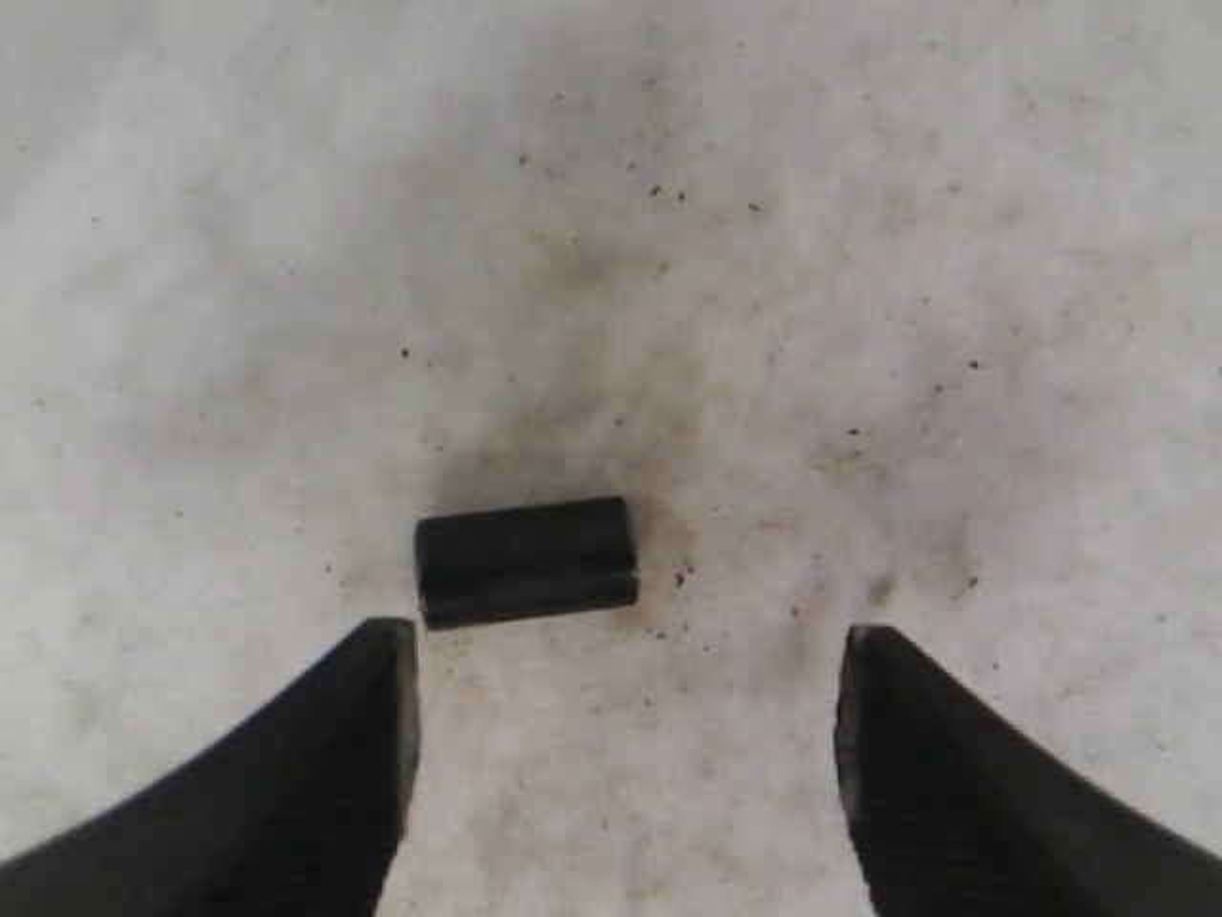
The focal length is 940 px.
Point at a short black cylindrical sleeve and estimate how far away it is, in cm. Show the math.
Location: (526, 560)
Endpoints: (416, 576), (634, 550)
Size in the image = √((634 − 416)² + (576 − 550)²) = 220 px
True size ≈ 3.4 cm
Distance from the camera = focal length × true size / size in the image = 940 × 3.4 / 220 = 14.5 cm
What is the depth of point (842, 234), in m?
0.155
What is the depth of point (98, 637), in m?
0.156
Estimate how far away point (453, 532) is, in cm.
14.6
